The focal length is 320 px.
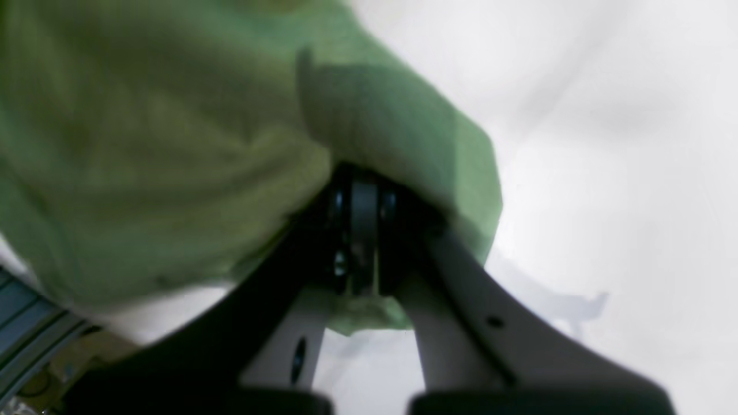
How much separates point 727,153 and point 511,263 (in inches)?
2.79

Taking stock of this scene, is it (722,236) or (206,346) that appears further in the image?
(722,236)

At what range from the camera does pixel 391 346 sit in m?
0.149

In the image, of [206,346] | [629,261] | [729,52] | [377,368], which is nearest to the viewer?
[206,346]

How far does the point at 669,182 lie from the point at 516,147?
5.0 centimetres

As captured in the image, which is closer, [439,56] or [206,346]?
[206,346]

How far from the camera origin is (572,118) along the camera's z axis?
0.094 meters

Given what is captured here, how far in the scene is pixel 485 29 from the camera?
8.6 cm

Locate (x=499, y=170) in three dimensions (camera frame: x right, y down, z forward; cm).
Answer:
(4.2, -1.2, 10.2)

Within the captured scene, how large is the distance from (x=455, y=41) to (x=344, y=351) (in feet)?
0.456

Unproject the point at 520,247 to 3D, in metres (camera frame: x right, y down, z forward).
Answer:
(0.055, 0.015, 0.116)

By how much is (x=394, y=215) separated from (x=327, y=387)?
0.412 ft

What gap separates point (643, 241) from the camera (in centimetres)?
10.9

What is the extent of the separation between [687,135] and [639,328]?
7.9cm

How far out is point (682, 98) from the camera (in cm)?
8.8

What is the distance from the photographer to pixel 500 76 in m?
0.091

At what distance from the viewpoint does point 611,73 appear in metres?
0.087

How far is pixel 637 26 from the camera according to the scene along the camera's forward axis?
3.21 inches

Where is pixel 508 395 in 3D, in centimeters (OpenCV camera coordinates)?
(1.6, 2.2, 3.8)

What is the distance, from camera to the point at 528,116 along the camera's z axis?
0.312 feet

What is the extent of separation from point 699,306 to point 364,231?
5.23 inches

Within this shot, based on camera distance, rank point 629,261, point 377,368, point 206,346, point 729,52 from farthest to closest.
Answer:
point 377,368, point 629,261, point 729,52, point 206,346
